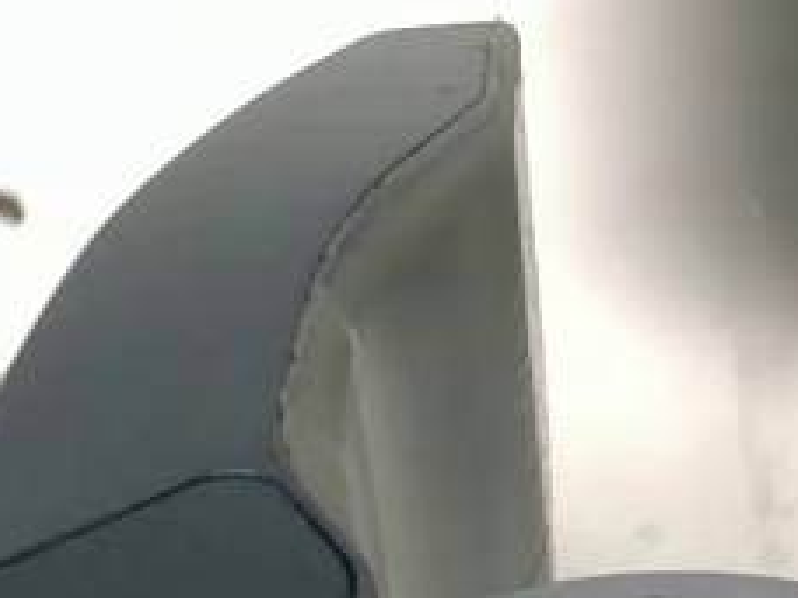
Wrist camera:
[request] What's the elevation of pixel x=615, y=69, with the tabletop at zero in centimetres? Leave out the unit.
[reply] 0.0
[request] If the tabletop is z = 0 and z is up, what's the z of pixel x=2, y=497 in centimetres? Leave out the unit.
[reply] 14.5
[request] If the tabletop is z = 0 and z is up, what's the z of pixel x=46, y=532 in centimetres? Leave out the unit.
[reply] 14.6
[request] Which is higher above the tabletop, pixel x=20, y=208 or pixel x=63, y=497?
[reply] pixel x=63, y=497
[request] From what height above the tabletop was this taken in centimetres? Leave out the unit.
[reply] 18.4
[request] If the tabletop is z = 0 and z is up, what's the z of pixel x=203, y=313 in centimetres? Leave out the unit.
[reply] 13.0
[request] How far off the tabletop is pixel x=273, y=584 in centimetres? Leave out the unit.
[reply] 14.7
